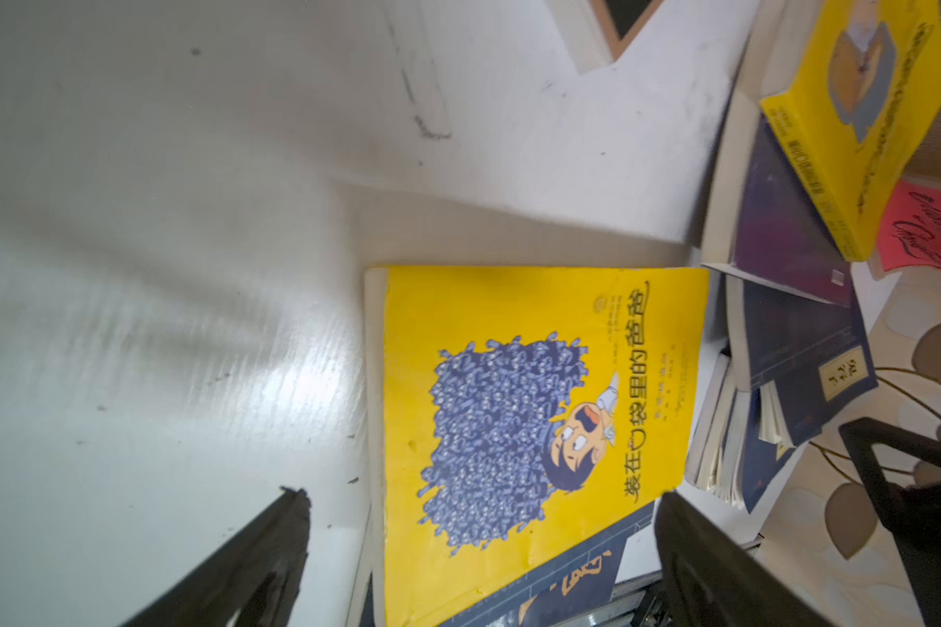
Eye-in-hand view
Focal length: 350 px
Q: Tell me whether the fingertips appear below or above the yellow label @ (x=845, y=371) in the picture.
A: Below.
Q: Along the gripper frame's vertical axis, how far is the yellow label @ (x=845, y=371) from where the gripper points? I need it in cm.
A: Down 11.5cm.
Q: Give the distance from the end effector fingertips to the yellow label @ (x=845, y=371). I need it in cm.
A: 43.4cm.
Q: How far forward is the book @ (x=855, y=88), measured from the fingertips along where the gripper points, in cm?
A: 18.7cm.
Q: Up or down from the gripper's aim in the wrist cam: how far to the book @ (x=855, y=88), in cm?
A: Up 10.6cm.
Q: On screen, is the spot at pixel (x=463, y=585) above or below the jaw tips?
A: Below.
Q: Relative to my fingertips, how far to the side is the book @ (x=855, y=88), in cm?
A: Right 22.9cm.
